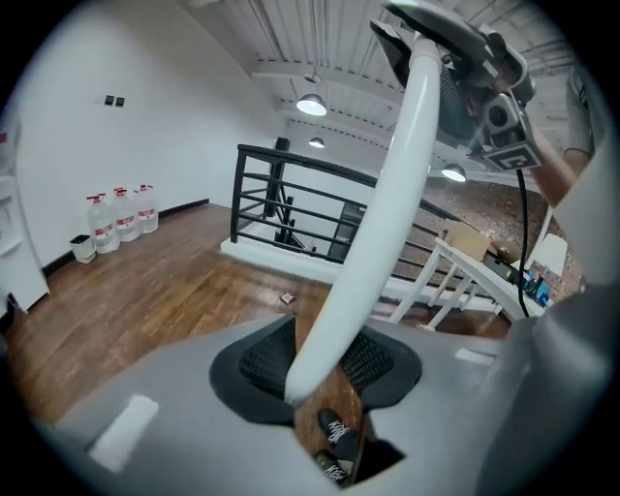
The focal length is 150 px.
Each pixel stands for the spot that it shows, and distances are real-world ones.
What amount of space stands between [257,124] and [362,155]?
14.773 ft

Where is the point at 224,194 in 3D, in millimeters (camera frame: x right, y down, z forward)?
(-2020, -1117, 3001)

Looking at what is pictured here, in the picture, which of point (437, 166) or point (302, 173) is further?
point (302, 173)

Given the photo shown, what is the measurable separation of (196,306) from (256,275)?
0.54 m

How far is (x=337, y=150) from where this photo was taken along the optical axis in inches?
222.12

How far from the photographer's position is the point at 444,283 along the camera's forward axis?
4.103ft

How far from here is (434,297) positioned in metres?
1.32

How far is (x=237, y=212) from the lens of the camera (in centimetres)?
124.0

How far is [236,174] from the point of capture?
109.8cm

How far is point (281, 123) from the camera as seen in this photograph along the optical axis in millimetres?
4409

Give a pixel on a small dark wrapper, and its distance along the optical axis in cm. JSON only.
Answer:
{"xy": [289, 297], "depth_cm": 106.0}

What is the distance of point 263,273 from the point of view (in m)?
1.25

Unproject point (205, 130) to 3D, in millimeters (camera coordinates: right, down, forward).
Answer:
(-1732, -1839, 1724)

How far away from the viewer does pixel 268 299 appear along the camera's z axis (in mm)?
1010

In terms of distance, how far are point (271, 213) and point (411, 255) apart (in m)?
5.09

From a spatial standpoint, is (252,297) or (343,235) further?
(343,235)

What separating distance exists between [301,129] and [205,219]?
5.77 meters

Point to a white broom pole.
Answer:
(388, 194)

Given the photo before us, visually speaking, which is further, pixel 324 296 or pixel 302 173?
pixel 302 173
